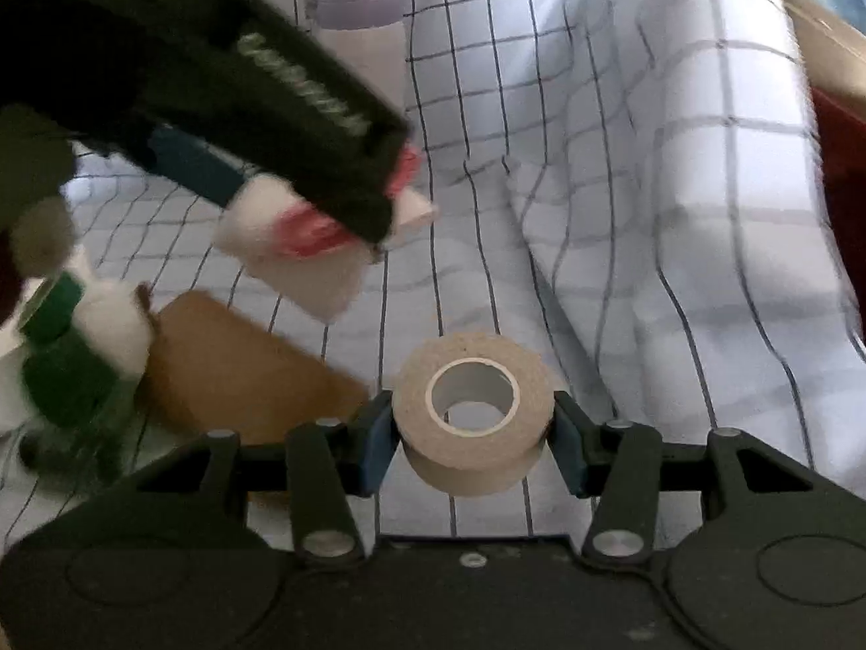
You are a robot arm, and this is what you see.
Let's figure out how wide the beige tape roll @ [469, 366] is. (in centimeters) Just about 3.8 centimeters.
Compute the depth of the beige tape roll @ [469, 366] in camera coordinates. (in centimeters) Close to 12.8 centimeters.
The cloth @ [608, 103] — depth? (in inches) Around 11.8 inches.
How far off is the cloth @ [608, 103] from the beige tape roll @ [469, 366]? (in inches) It comes to 9.4 inches.
